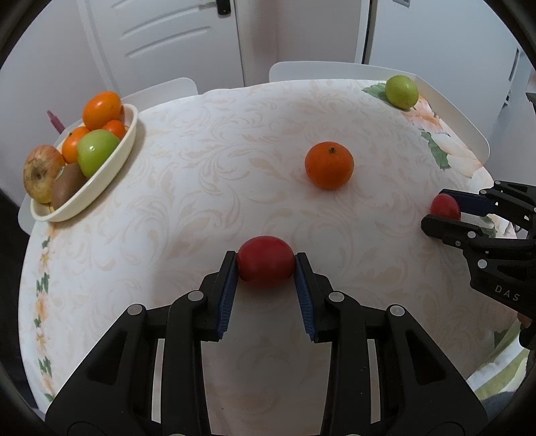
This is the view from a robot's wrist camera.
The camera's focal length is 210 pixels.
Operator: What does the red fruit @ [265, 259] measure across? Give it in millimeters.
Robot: 30 mm
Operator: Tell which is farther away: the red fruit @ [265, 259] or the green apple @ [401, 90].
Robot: The green apple
